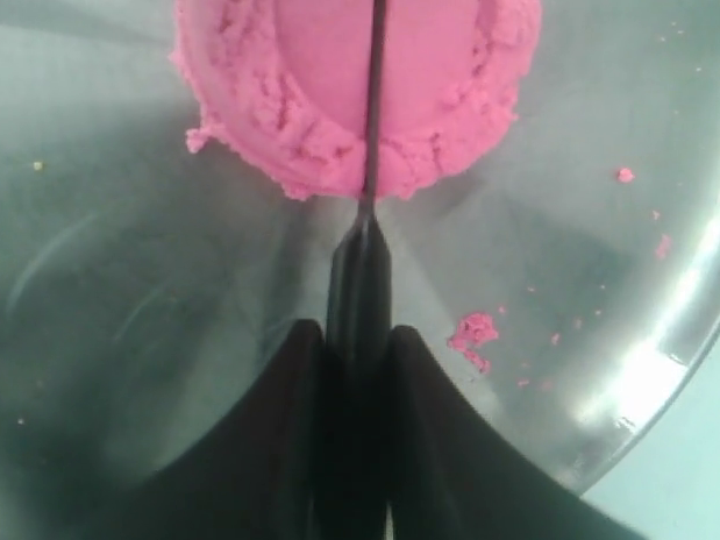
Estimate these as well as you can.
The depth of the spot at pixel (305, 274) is 14 centimeters.
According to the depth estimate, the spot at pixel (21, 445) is 13 centimeters from the camera.
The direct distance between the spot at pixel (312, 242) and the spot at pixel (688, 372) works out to 12 centimeters.
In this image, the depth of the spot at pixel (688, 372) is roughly 17 centimeters.
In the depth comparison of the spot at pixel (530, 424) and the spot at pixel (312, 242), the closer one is the spot at pixel (312, 242).
